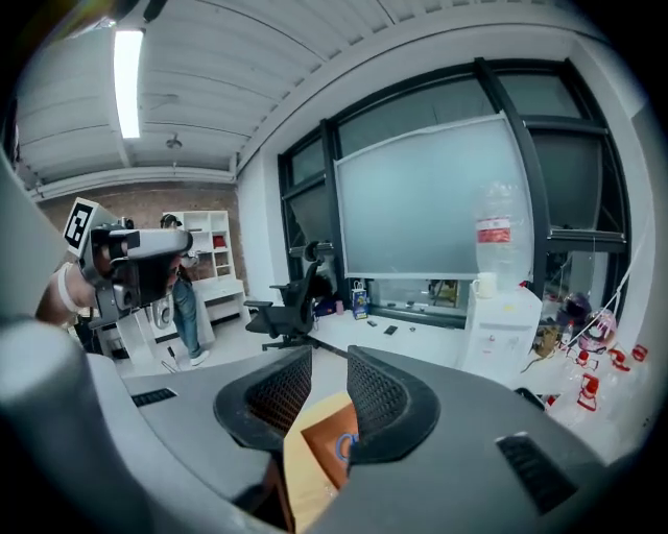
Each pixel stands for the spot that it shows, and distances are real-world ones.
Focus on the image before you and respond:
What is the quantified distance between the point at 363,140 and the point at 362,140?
13 millimetres

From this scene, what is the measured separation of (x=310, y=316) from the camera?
4.650 feet

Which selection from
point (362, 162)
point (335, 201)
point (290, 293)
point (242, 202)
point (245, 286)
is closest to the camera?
point (362, 162)

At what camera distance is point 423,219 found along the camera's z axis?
1121 mm

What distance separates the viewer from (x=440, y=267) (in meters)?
1.099

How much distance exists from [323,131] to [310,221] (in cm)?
110.5

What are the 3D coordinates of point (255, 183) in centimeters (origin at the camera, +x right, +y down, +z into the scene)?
(-112.0, -127.5, 206.1)

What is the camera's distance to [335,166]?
4.971 ft

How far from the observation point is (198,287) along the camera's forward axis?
1912 millimetres

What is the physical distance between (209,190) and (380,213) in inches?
112.04

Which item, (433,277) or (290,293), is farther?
(290,293)

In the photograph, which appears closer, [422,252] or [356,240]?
[422,252]

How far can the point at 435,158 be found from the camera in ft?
3.093

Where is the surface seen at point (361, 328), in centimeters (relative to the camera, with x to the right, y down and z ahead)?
(27.3, 52.3, 131.9)

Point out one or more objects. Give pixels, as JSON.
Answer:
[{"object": "box", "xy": [320, 451]}, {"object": "blue scissor handle", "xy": [342, 446]}]

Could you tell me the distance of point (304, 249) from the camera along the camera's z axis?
125.5cm

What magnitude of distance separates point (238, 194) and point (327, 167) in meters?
1.995

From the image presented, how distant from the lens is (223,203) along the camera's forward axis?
241.8 cm
